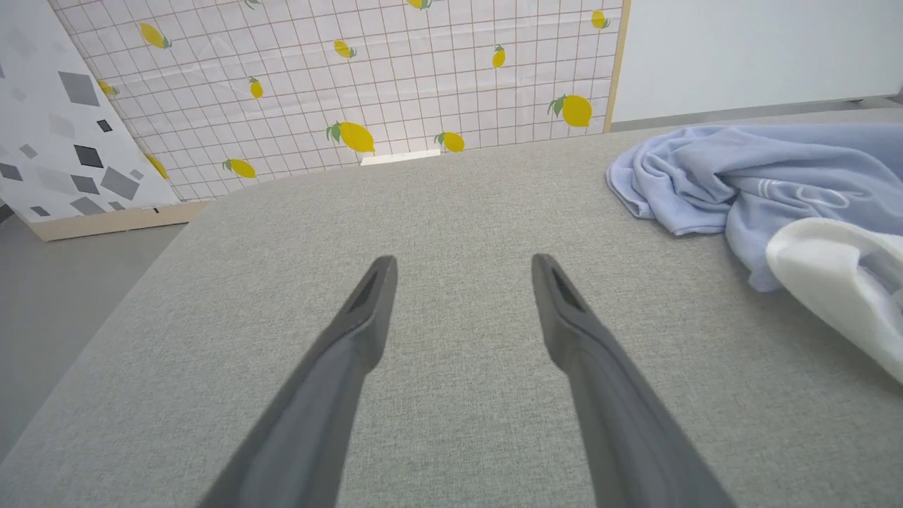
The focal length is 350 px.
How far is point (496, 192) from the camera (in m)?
0.344
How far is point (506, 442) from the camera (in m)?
0.176
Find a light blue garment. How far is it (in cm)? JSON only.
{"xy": [716, 178], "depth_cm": 26.2}
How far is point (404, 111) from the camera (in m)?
0.883
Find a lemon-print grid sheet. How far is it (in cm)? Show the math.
Pixel: (264, 89)
Opposite edges: (111, 100), (607, 100)
Size in the image = 607 - 111 = 496 px
Real size ≈ 124.7 cm
Depth = focal length · real size / size in the image = 350 · 124.7 / 496 = 88.0 cm
